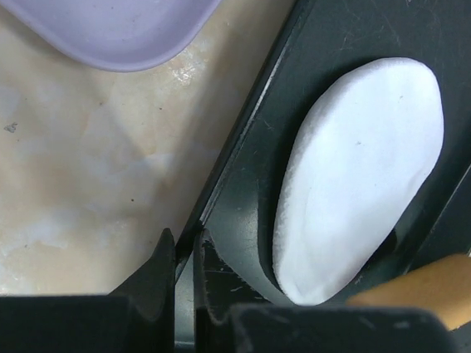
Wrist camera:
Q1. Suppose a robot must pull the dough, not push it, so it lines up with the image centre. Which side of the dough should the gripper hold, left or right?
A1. Left.

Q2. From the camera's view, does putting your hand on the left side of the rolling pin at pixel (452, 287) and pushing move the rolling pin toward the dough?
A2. No.

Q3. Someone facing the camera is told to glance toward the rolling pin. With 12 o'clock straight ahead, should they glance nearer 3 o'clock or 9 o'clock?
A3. 9 o'clock.

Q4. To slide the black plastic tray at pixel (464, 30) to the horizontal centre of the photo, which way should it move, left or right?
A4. Left.

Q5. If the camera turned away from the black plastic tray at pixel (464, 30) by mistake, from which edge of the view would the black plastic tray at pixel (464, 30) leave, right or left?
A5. Right.

